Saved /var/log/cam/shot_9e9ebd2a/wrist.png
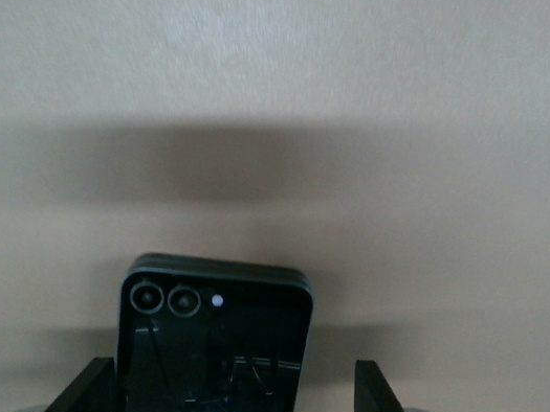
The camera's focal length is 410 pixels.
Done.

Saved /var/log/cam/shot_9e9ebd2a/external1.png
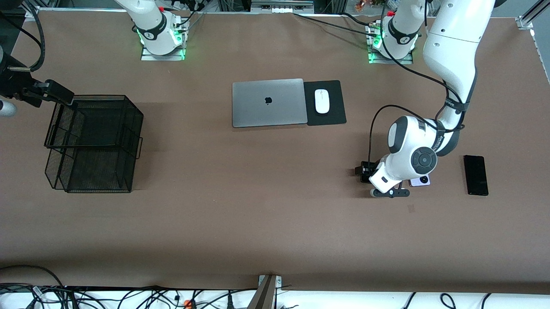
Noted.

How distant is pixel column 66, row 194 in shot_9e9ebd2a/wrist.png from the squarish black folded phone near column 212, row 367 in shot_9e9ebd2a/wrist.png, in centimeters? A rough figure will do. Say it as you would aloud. eight centimetres
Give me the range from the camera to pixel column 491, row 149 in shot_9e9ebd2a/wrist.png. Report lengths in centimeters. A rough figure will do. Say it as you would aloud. sixteen centimetres
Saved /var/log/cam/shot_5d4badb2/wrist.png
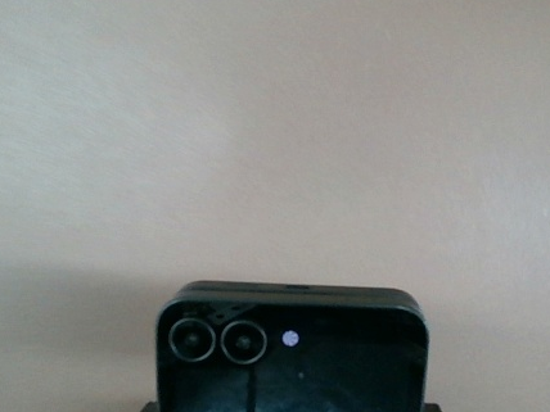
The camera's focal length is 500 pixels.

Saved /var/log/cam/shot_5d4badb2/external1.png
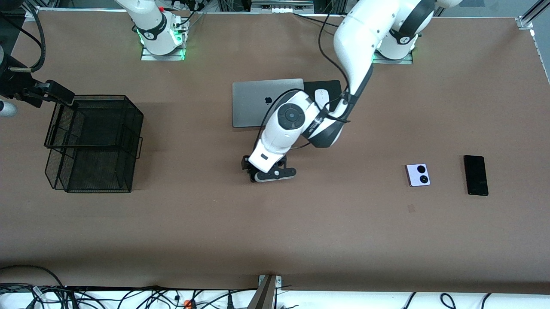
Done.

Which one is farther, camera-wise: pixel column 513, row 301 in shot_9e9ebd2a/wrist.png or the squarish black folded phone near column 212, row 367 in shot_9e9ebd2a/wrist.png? pixel column 513, row 301 in shot_9e9ebd2a/wrist.png
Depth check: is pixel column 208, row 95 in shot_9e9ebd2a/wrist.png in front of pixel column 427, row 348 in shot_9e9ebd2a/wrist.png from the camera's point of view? yes
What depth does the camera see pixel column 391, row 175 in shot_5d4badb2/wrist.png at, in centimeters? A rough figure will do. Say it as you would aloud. twenty-five centimetres
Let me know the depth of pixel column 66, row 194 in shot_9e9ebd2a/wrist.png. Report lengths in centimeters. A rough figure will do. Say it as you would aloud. fifteen centimetres
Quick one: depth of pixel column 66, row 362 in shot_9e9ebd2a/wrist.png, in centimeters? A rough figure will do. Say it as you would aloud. sixteen centimetres
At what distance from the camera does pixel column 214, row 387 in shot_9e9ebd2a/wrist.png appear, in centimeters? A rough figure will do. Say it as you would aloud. fifteen centimetres
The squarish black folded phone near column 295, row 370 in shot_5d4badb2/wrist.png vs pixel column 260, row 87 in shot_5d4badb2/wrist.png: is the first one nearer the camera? yes
